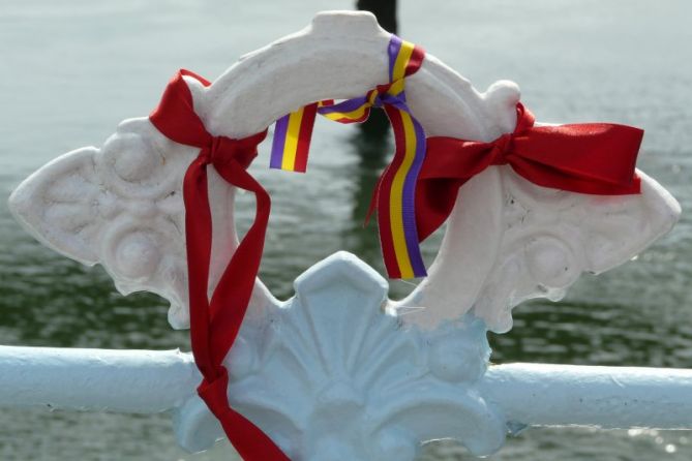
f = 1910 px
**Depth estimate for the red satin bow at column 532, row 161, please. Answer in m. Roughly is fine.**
The depth is 1.40 m.

